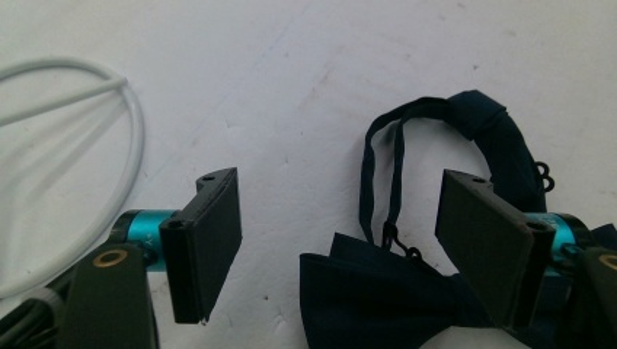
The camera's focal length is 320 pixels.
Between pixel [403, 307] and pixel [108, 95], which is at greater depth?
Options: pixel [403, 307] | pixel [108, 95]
pixel [108, 95]
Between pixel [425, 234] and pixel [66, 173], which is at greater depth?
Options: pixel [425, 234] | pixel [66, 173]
pixel [66, 173]
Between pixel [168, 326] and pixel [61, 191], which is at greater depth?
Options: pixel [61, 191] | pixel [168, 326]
pixel [61, 191]
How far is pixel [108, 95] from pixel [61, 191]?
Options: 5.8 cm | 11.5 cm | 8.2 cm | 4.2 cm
5.8 cm
